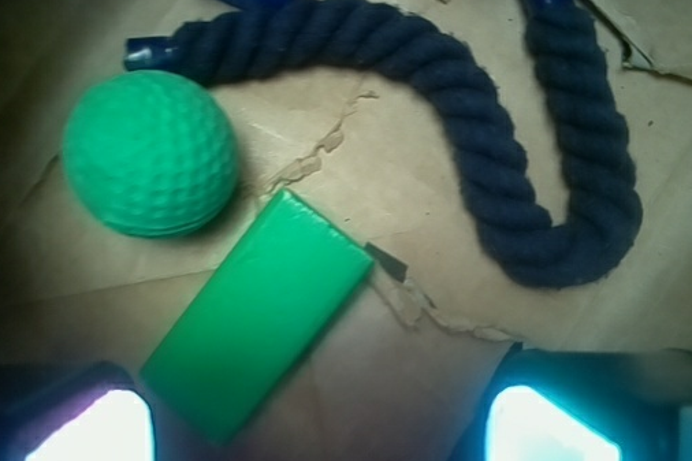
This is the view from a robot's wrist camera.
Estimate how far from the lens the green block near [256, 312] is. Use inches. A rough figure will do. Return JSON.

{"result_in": 4}

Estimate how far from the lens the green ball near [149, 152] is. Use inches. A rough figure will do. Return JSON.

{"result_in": 4}

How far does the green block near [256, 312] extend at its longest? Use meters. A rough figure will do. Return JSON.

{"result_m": 0.06}

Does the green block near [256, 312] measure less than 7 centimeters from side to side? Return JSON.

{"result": true}

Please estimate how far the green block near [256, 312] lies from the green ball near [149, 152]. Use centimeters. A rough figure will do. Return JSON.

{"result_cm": 5}

